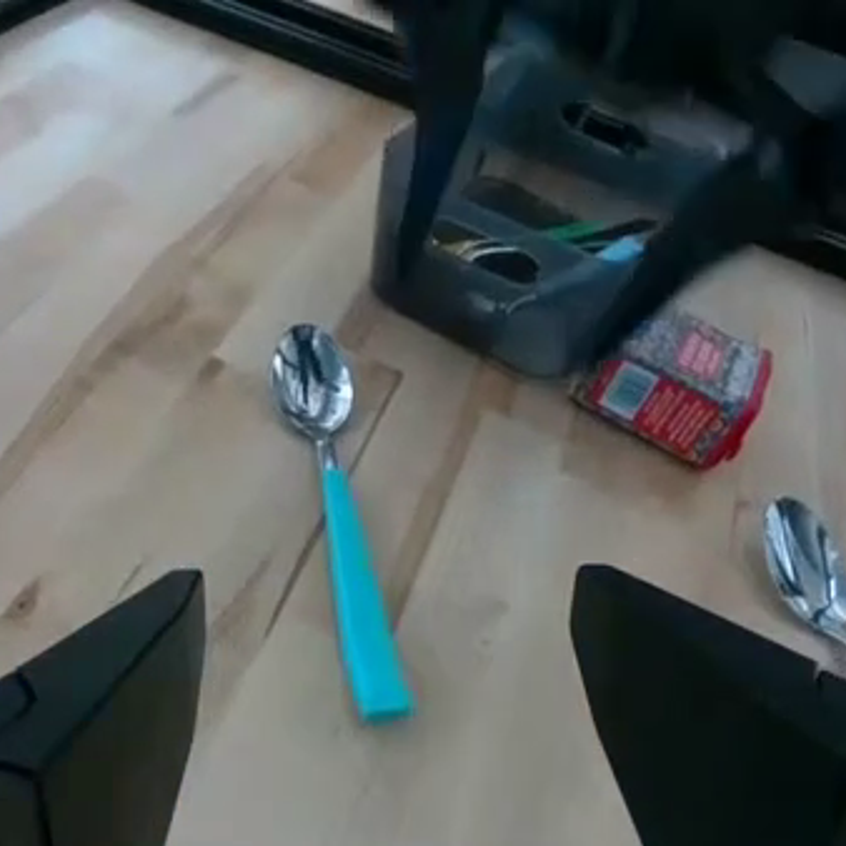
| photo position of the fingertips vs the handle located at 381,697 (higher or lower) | Higher. |
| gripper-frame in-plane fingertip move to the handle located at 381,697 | 0.011 meters to the right, then 0.119 meters down. |
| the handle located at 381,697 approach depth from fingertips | 0.140 meters. |
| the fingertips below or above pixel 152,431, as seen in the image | Below. |
